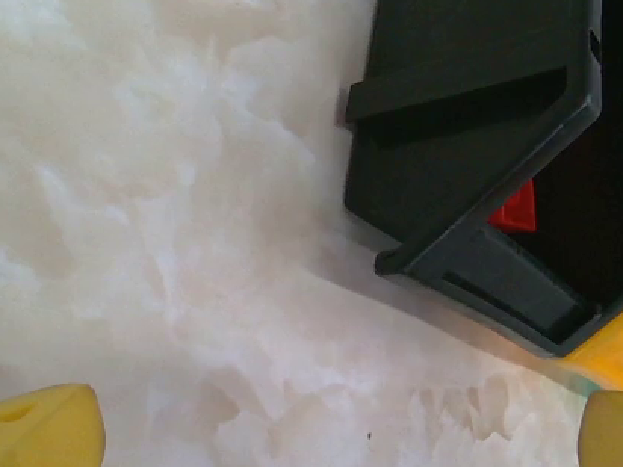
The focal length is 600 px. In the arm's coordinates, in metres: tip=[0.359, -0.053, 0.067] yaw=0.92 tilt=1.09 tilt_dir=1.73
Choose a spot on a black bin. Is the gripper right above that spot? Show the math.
Black bin: at (522, 64)
Where the gripper would land: (138, 400)
Offset right in the image ≈ 0.060 m
Offset up in the image ≈ 0.082 m
Image right, in the arm's axes = (cos(yaw), sin(yaw)) = (cos(0.92), sin(0.92)) = (0.606, 0.796)
Image up, in the arm's axes = (-sin(yaw), cos(yaw)) = (-0.796, 0.606)
Move = offset right × image right + offset up × image up = 0.060 × (0.606, 0.796) + 0.082 × (-0.796, 0.606) = (-0.029, 0.097) m
New position = tip + move = (0.359, -0.053) + (-0.029, 0.097) = (0.330, 0.044) m
Length of the move = √((-0.029)² + 0.097²) = 0.101 m
Lined up (within 0.02 m)? 0.101 ≥ 0.02, so no
